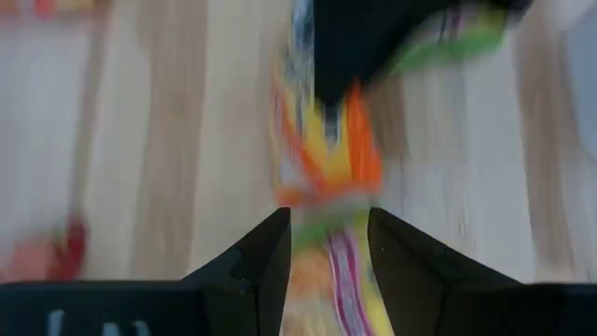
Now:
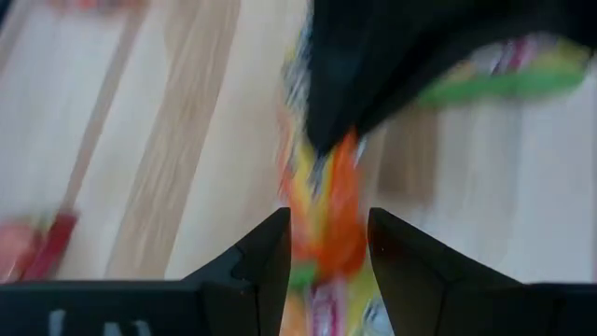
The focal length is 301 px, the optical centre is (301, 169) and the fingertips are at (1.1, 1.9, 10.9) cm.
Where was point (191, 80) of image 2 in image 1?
[175, 79]
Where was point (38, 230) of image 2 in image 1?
[56, 244]
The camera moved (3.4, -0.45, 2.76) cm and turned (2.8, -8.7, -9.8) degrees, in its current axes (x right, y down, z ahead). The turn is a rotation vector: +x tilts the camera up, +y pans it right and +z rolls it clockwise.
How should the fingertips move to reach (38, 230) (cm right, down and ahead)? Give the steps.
In image 1: (56, 244)
Lens distortion: small
Without the rotation = (56, 244) rotated by (-2.8, 8.7, 9.8) degrees = (113, 216)
Parallax in x = 113 - 38 = 75 px
Pixels from centre = 113 - 301 = -188 px
Depth = (focal length × move right - pixels from centre × move ahead) / parallax = (301 × 3.4 - (-188) × 2.76) / 75 = (1023.4 - (-518.88)) / 75 = 1542.28 / 75 = 20.6 cm
Right of the camera ≈ -18.2 cm
Down from the camera ≈ 4.2 cm
From the fingertips = (right, down, depth) - fingertips = (-18.2, 4.2, 20.6) - (1.1, 1.9, 10.9) = (-19.3, 2.3, 9.7) cm
Between the fingers? no
